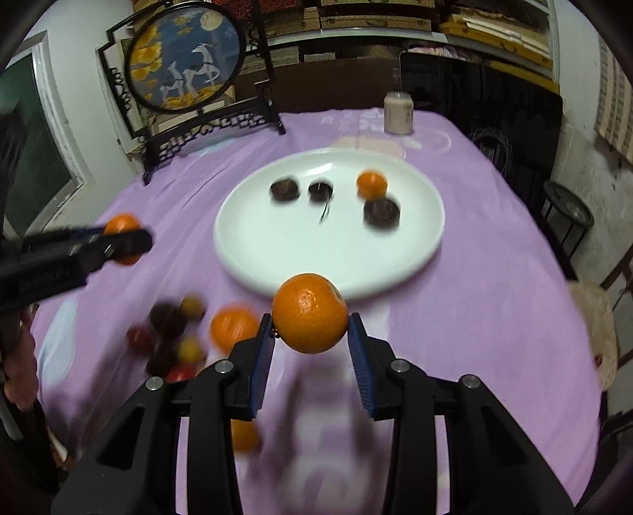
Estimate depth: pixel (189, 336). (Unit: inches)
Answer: About 8.1 inches.
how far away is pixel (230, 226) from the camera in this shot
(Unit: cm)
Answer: 26.8 centimeters from the camera.
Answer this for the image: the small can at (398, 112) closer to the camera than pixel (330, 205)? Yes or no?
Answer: no
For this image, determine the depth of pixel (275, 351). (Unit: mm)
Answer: Its depth is about 188 millimeters.
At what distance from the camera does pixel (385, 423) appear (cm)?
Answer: About 13.7 centimeters from the camera.
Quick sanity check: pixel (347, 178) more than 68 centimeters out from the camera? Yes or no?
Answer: no
